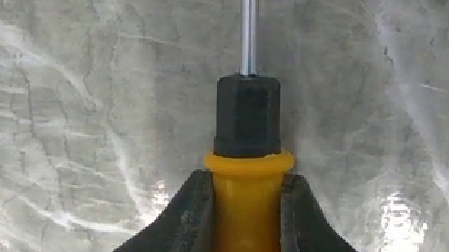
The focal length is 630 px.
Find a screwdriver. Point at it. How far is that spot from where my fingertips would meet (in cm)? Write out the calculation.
Where the fingertips would meet: at (250, 186), depth ≈ 14.9 cm
Screwdriver: at (246, 118), depth ≈ 13.5 cm
Ahead = object depth − fingertip depth = 13.5 − 14.9 = -1.4 cm
Right of the fingertips ≈ 0.0 cm
Down from the fingertips ≈ -1.6 cm
Distance = √(ahead² + right² + down²) = √((-1.4)² + 0.0² + (-1.6)²) = 2.1 cm
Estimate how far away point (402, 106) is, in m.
0.150
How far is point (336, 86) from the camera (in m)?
0.147
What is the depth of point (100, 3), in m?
0.139
